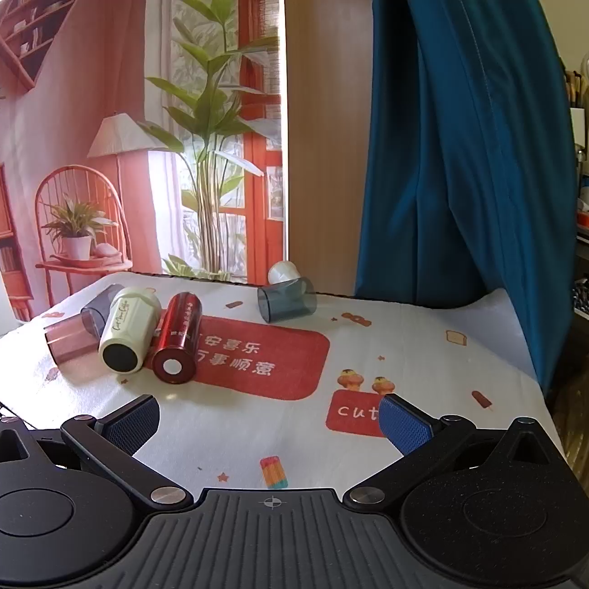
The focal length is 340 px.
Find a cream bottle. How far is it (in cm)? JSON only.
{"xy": [128, 330], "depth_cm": 45.1}
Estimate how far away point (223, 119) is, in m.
0.77
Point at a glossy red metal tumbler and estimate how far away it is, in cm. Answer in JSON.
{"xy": [176, 344], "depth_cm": 44.2}
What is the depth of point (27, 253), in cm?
103.5
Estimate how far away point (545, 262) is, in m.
0.37
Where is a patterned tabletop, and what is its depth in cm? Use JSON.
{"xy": [307, 444], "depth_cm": 35.8}
